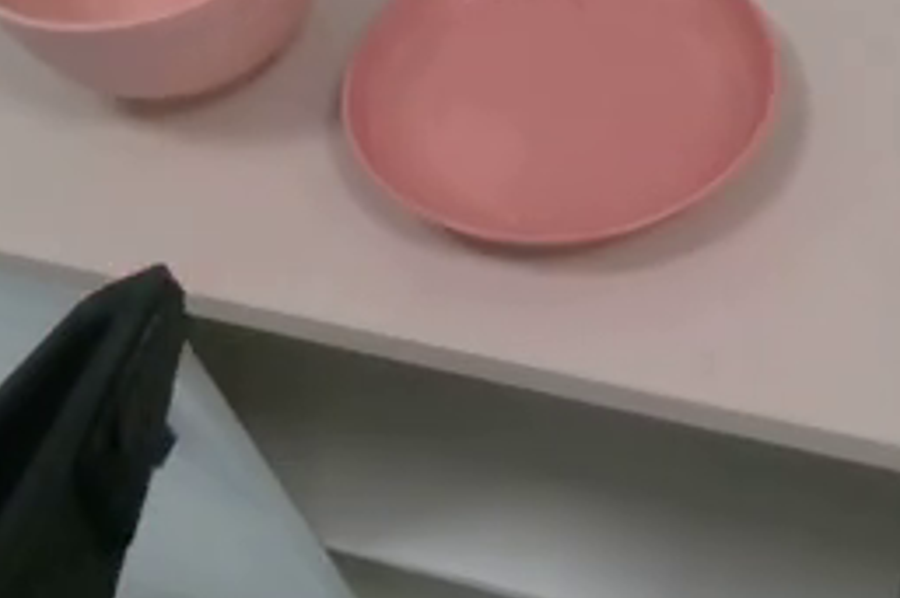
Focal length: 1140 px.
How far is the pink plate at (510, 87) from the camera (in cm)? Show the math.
Actual span ~ 17.1 cm
Edge pixels: (341, 87), (779, 87)
Span in the image = 779 - 341 = 438 px
Depth = focal length * actual span / span in the image = 1140 * 17.1 / 438 = 44.5 cm
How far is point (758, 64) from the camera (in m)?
0.441
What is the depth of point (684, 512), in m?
0.741
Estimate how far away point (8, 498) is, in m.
0.090
